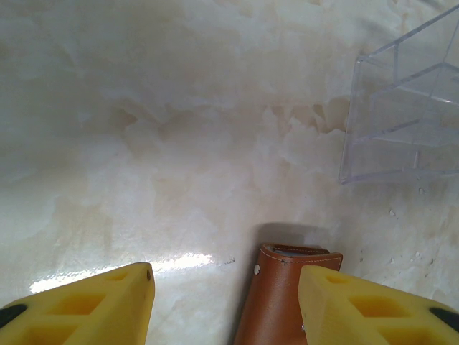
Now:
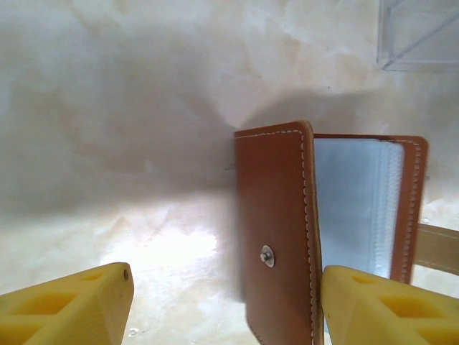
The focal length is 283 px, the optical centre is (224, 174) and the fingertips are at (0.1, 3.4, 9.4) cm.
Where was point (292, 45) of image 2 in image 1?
[285, 166]
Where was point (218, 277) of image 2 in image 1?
out of view
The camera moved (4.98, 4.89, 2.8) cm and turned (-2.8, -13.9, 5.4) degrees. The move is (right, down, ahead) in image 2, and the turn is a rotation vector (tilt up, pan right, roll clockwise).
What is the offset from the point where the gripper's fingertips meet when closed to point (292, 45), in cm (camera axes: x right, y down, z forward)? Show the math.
Match in image 1: (285, 166)
Lens distortion: small
With the camera's turn undone = (285, 166) rotated by (2.8, 13.9, -5.4) degrees = (361, 141)
Shift in y = 141 - 45 = 96 px
Pixels from centre = 141 - 174 = -33 px
Depth = (focal length * move down - pixels from centre * move ahead) / shift = (283 * 4.89 - (-33) * 2.8) / 96 = (1383.87 - (-92.4)) / 96 = 1476.27 / 96 = 15.4 cm
Right of the camera = (x - centre x) * depth / focal length = (292 - 224) * 15.4 / 283 = 3.7 cm
Down from the camera = (y - centre y) * depth / focal length = (45 - 174) * 15.4 / 283 = -7.0 cm
Offset = (right, down, depth) - fingertips = (3.7, -7.0, 15.4) - (0.1, 3.4, 9.4) = (3.6, -10.4, 6.0) cm
Between the fingers? no
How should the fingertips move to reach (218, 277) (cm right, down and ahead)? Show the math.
Match in image 1: out of view, so can't triangulate
Estimated depth: about 16.3 cm
Right of the camera = (x - centre x) * depth / focal length = (218 - 224) * 16.3 / 283 = -0.3 cm
Down from the camera = (y - centre y) * depth / focal length = (277 - 174) * 16.3 / 283 = 5.9 cm
Offset = (right, down, depth) - fingertips = (-0.3, 5.9, 16.3) - (0.1, 3.4, 9.4) = (-0.4, 2.5, 6.9) cm
Between the fingers? no
